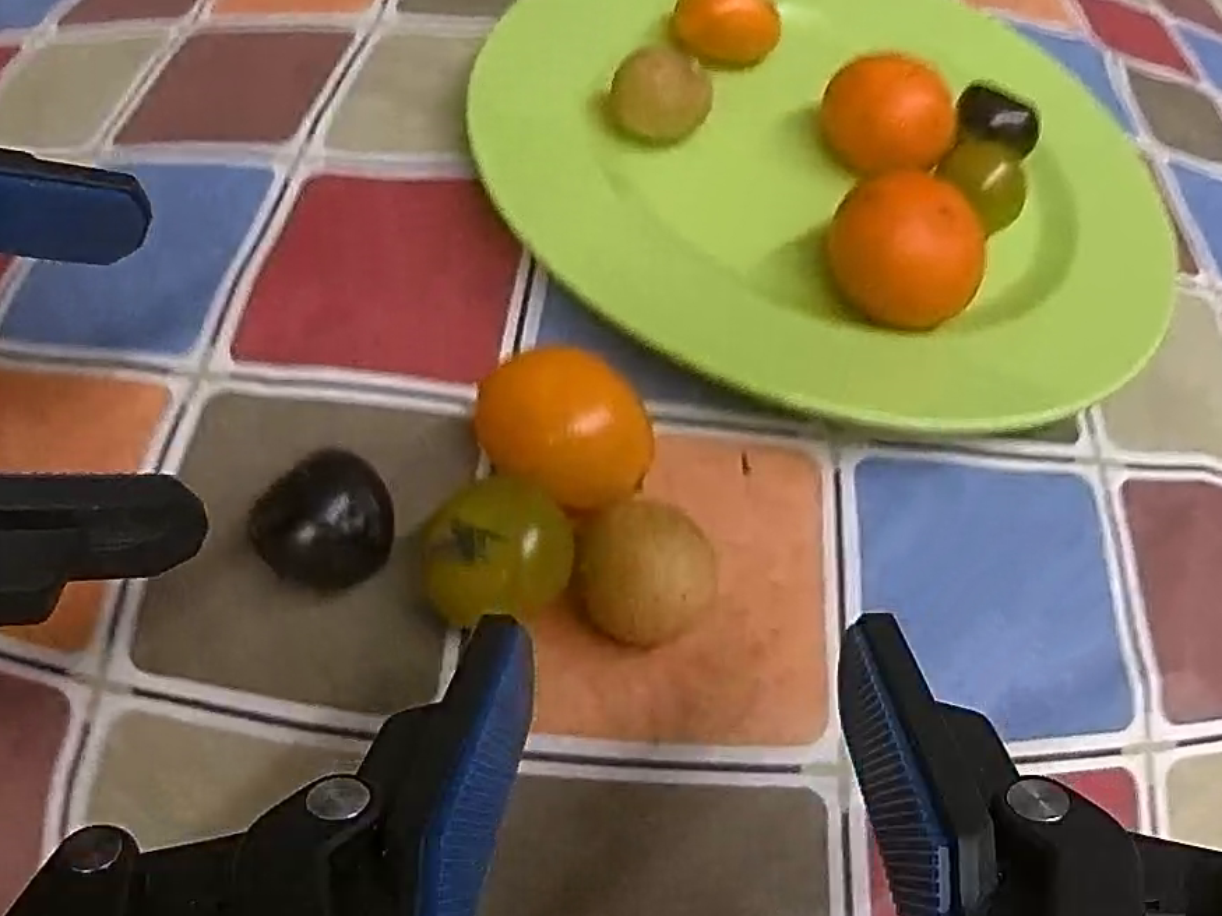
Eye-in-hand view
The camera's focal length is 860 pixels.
Would you mind estimating how wide the orange fruit at (x=901, y=239) is, in inches?

Something like 1.5 inches.

The brown round fruit at (x=645, y=573): how wide, in inches?

1.0 inches

Which one is more in the foreground, the green plate or the brown round fruit at (x=645, y=573)?

The brown round fruit.

